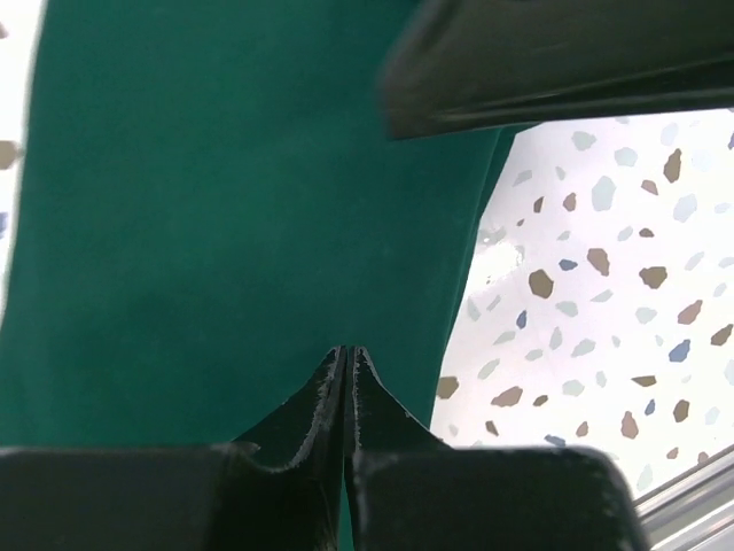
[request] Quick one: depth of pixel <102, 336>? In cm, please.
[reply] I'd estimate 17.8 cm.
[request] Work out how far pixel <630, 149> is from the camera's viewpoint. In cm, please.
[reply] Close to 26.9 cm.
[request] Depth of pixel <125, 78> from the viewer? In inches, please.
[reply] Approximately 6.8 in.
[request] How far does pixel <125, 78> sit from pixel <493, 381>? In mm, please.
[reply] Just about 246 mm.
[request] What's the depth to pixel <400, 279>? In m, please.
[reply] Depth: 0.207 m.
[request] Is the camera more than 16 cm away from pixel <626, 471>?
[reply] Yes
